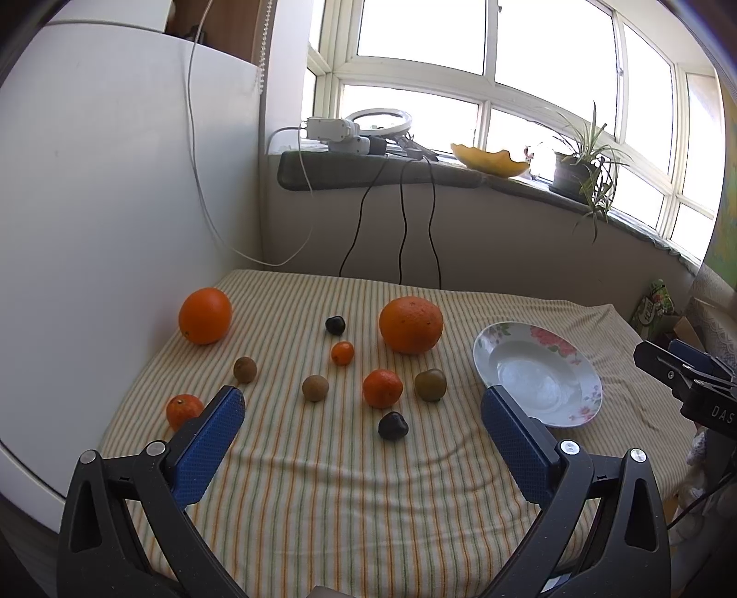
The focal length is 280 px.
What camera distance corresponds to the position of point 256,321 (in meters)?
0.358

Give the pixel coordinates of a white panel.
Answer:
(116, 207)

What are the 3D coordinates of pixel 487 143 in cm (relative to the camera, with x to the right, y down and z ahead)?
(58.6, -76.7, 109.3)

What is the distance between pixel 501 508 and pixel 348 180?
562mm

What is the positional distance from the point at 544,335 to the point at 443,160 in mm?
489

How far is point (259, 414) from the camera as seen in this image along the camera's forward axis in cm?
23.9

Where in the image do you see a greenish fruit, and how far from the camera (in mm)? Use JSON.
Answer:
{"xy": [430, 384], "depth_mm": 265}

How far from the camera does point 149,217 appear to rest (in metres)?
0.247

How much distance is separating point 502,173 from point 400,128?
1.318 ft

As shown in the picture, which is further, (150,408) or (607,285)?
(607,285)

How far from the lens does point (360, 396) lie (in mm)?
273

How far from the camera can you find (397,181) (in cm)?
51.2

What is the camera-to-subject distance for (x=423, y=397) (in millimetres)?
269

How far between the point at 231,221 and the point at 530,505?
0.573 m

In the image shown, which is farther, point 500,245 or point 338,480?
point 500,245

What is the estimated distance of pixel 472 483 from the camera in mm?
192

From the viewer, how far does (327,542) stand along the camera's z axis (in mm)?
148

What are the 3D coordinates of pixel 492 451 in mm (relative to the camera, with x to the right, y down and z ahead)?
(119, 134, 218)

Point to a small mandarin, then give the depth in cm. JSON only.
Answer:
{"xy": [184, 410], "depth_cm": 19.8}
